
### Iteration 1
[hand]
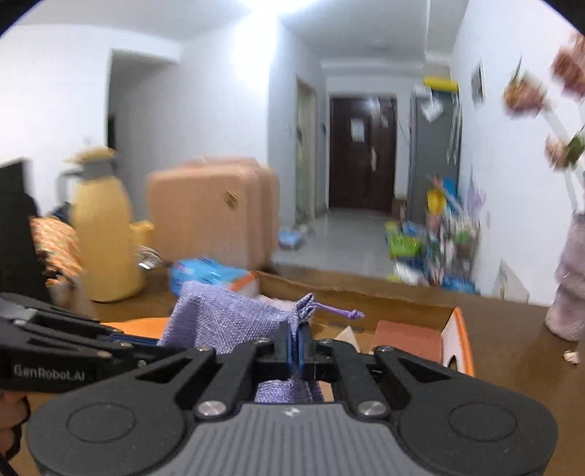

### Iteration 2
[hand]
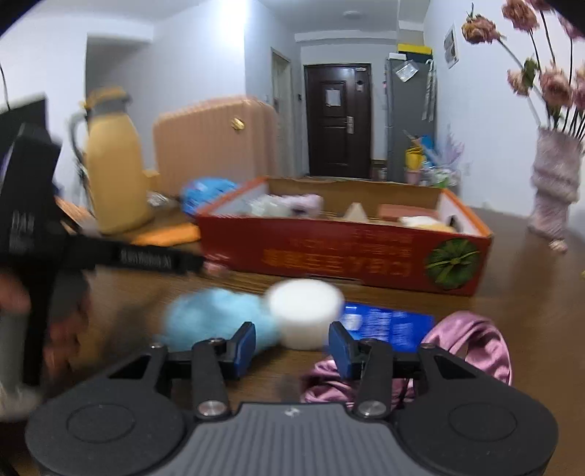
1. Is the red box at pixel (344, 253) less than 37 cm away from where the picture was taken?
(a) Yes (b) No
(a) Yes
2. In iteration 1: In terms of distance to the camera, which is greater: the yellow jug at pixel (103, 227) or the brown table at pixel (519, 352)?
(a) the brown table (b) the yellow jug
(b) the yellow jug
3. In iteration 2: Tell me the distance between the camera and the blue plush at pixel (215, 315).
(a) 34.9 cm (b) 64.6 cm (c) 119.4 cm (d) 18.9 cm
(d) 18.9 cm
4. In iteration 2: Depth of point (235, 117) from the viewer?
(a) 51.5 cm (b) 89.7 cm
(a) 51.5 cm
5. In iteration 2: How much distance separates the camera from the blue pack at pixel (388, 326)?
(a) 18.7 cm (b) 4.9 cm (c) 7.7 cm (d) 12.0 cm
(a) 18.7 cm
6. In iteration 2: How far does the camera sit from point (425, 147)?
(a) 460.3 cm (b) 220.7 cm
(b) 220.7 cm
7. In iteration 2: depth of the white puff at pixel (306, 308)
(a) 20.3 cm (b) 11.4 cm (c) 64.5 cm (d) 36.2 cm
(a) 20.3 cm
